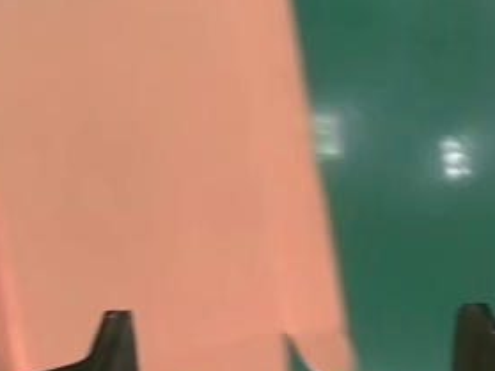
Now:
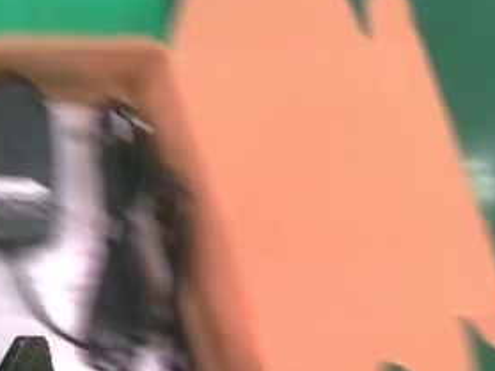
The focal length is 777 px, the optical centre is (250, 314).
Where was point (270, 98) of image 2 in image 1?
[74, 13]
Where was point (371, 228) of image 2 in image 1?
[187, 207]
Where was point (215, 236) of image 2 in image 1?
out of view
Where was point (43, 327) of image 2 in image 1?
out of view
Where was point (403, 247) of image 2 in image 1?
[224, 236]
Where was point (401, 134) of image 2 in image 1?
[240, 90]
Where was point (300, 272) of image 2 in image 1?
[84, 258]
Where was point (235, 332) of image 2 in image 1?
out of view
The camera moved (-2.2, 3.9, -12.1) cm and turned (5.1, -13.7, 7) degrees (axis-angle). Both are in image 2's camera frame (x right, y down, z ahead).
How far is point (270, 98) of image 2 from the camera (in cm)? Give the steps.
Match in image 1: (74, 13)
Lens distortion: small
Without the rotation = (74, 13) rotated by (-5.1, 13.7, -7) degrees = (236, 109)
Shift in x = 236 - 270 = -34 px
Pixels from centre = 236 - 250 = -14 px
Depth = (focal length * move right - pixels from centre * move ahead) / shift = (777 * (-2.2) - (-14) * (-12.1)) / (-34) = (-1709.4 - 169.4) / (-34) = -1878.8 / (-34) = 55.3 cm
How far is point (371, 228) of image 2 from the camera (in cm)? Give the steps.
Match in image 1: (187, 207)
Lens distortion: small
Without the rotation = (187, 207) rotated by (-5.1, 13.7, -7) degrees = (365, 273)
Shift in y = 273 - 228 = 45 px
Pixels from centre = 273 - 314 = -41 px
Depth = (focal length * move down - pixels from centre * move ahead) / shift = (777 * 3.9 - (-41) * (-12.1)) / 45 = (3030.3 - 496.1) / 45 = 2534.2 / 45 = 56.3 cm
